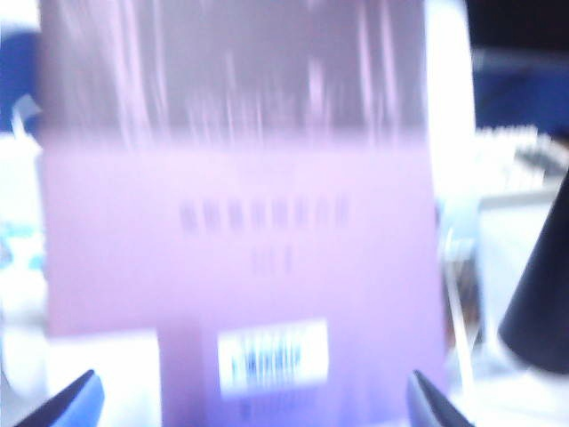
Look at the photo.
Operator: I'd like the distance from the camera to the purple book cover at x=240, y=223. (Unit: millimetres)
Robot: 148
Operator: Identify the one closer to the camera: the spot at pixel x=497, y=346 or the spot at pixel x=358, y=84.
Robot: spot at pixel x=358, y=84
Operator: Could you tell me how far apart the purple book cover at x=240, y=223 and the spot at pixel x=358, y=84 really are (millimetres)?
Robot: 71
Operator: How far is the spot at pixel x=326, y=269 located from the spot at pixel x=65, y=91 (millimetres)?
Robot: 110
